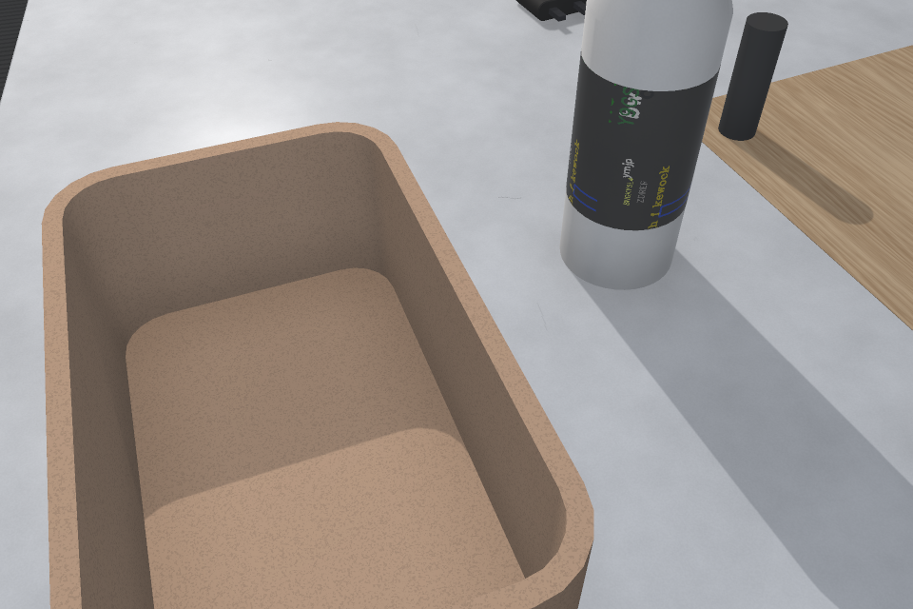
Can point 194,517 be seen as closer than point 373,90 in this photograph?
Yes

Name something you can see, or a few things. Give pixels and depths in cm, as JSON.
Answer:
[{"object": "cylinder", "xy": [752, 75], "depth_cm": 47.5}]

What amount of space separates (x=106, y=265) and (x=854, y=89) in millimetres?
480

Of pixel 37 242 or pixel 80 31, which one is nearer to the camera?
pixel 37 242

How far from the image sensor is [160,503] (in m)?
0.33

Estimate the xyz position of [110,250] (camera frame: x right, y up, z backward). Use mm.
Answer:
(-154, 24, -363)

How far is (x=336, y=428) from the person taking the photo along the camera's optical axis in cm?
35.4

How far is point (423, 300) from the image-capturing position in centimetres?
35.1

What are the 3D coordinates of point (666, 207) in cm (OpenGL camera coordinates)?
(9.9, 4.5, -38.2)

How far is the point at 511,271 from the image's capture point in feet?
1.40

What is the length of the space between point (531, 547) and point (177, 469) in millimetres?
154

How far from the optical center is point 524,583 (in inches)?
8.52

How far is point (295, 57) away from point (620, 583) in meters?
0.43

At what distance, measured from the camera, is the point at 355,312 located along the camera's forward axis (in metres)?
0.40

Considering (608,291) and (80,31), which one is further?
(80,31)

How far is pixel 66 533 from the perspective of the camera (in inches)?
8.98

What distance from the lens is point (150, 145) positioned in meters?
0.51

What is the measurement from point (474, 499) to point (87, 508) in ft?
0.48
